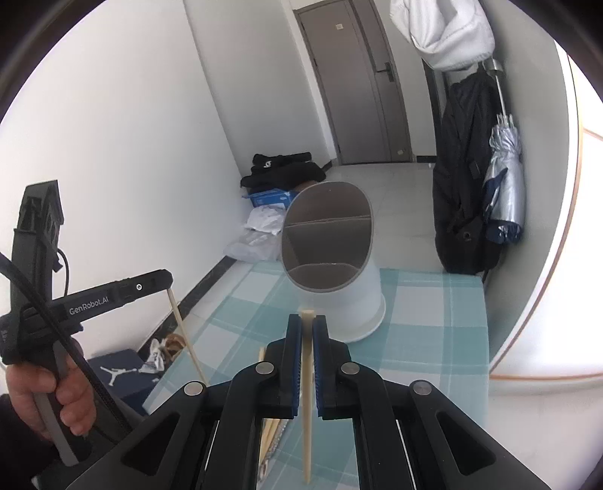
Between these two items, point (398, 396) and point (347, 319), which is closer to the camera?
point (398, 396)

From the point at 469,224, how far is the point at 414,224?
2.955ft

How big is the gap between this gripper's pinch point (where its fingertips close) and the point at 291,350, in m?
0.041

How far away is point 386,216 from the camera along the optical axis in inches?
53.09

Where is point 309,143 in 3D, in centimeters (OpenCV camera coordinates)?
(1.5, -116.3, 207.0)

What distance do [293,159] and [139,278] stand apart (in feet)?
4.850

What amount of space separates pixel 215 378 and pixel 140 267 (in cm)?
87.0

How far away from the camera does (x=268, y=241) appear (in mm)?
1203

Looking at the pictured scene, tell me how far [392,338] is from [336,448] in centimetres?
15.4

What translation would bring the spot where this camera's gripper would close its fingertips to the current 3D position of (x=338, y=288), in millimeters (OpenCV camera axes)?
(29, -10, 100)

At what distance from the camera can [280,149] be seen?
5.605 feet

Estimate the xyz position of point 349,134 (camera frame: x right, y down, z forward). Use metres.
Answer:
(0.449, -1.393, 2.244)

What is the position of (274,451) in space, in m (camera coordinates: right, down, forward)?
(-0.036, 0.206, 0.189)

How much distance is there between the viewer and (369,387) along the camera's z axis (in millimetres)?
68

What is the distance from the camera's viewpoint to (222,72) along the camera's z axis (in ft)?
3.453

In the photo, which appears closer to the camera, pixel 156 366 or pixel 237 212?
pixel 156 366

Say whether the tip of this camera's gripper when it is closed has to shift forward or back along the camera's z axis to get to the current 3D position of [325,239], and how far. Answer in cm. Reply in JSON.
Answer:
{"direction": "forward", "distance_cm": 14.3}

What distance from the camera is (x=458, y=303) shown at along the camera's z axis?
0.919 feet

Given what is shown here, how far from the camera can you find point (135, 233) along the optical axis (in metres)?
0.828

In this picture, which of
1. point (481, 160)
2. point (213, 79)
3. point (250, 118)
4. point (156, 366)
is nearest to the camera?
point (481, 160)

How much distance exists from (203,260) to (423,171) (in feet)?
6.386

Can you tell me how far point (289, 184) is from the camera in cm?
130.6

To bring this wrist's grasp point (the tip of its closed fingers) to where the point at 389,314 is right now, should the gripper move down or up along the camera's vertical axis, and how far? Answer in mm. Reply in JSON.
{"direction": "down", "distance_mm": 38}

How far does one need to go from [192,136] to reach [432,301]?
128.1 centimetres

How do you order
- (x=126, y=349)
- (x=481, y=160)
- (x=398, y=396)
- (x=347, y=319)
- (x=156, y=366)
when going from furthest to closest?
(x=126, y=349)
(x=156, y=366)
(x=481, y=160)
(x=347, y=319)
(x=398, y=396)

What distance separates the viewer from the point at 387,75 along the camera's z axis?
160.9 centimetres
